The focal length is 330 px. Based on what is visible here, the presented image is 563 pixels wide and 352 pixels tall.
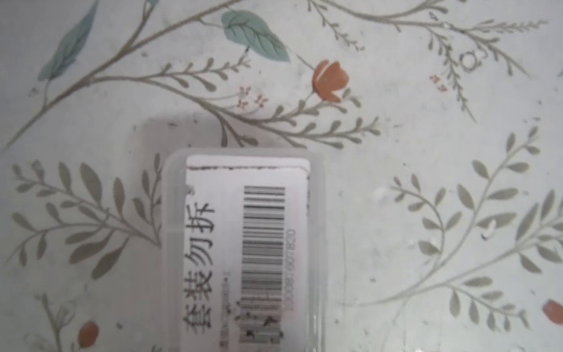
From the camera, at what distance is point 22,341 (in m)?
0.087

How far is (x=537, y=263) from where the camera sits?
4.23 inches

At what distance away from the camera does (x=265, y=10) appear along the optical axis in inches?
4.01

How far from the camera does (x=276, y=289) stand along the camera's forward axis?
0.244 feet

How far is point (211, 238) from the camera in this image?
0.074 metres

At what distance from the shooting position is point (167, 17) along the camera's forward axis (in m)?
0.098

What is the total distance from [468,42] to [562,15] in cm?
3.1

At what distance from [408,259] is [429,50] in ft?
0.198

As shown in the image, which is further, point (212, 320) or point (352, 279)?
point (352, 279)

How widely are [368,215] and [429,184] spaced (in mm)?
21

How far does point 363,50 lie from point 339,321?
78mm

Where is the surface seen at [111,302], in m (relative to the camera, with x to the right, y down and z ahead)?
(-0.050, 0.035, 0.091)

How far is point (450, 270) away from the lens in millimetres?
104

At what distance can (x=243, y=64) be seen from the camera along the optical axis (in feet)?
0.330

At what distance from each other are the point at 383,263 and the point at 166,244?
0.065 m

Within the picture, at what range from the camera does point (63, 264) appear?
90mm

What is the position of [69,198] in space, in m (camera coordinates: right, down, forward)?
(-0.063, 0.006, 0.092)

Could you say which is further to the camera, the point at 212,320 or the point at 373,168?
the point at 373,168

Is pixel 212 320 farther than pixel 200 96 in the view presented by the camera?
No

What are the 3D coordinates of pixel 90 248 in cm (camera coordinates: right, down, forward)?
(-5.7, 2.0, 9.2)
